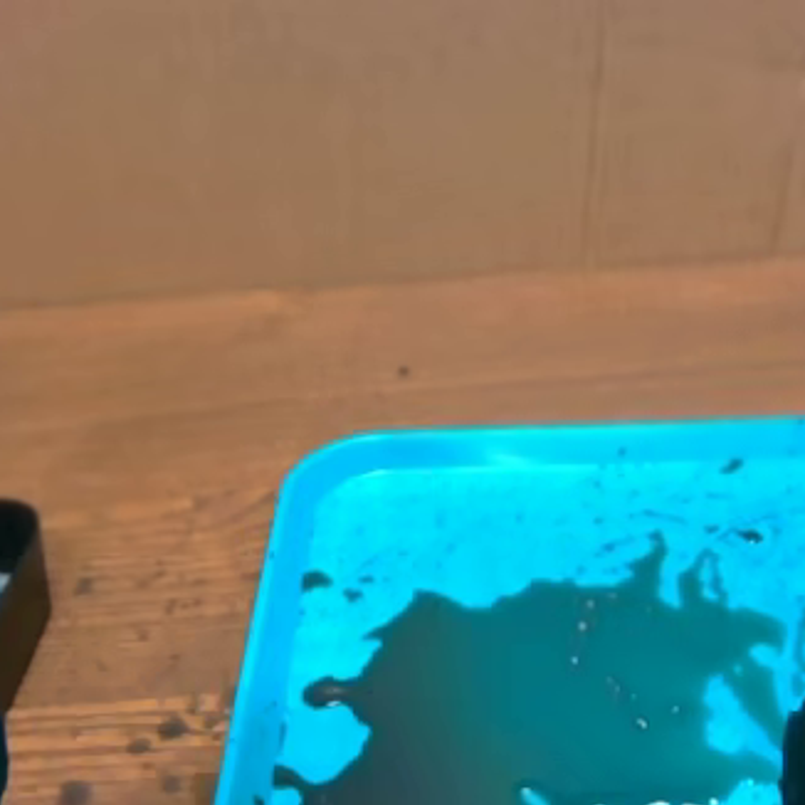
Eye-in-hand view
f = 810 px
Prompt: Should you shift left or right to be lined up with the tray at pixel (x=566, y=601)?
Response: right

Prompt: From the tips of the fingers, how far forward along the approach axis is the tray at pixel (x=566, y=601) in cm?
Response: approximately 18.5 centimetres

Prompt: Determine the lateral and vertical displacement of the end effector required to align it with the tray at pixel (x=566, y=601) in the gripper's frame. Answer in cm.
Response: 6.7 centimetres right, 12.0 centimetres down

